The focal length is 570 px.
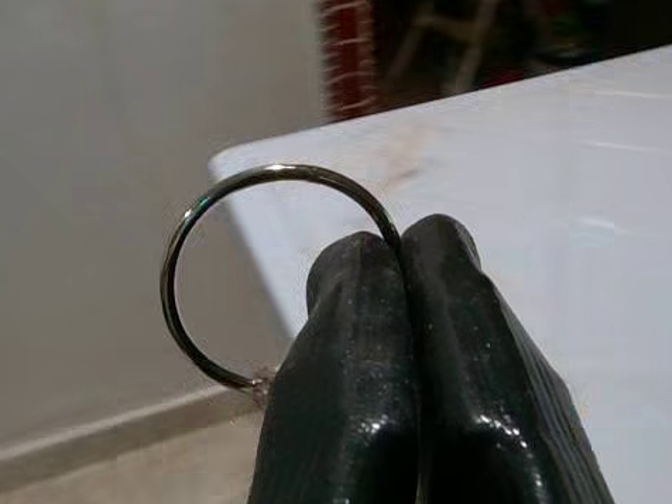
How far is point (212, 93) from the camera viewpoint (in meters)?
0.822

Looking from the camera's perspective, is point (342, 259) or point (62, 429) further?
point (62, 429)

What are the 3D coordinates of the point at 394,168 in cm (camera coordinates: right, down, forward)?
(4.2, -6.0, 40.6)

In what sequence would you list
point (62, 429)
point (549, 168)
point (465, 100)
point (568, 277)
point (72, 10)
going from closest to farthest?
point (568, 277) < point (549, 168) < point (465, 100) < point (72, 10) < point (62, 429)

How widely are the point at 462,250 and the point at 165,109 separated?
2.647 feet

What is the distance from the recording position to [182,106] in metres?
0.822

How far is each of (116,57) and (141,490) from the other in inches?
27.87

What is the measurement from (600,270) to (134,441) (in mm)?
963

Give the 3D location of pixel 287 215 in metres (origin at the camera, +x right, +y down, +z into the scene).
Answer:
(-0.031, -0.024, 0.366)

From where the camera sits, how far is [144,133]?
824 millimetres

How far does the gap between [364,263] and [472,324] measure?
2.0 centimetres

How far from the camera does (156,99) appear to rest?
81.1 cm

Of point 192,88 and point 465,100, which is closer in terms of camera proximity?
point 465,100

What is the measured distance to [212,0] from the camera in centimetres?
77.7

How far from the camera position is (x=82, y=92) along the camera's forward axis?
79.1 centimetres

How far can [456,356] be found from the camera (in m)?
0.065

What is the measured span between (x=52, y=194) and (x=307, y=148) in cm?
54.2

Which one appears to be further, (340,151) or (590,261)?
(340,151)

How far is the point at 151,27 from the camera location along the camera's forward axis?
78.0 cm

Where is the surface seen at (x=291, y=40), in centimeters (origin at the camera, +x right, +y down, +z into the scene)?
(-6.5, -30.8, 81.3)

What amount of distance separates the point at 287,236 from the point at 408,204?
0.265 ft

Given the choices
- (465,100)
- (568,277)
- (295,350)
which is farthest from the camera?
(465,100)

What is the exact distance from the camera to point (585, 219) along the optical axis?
332 mm
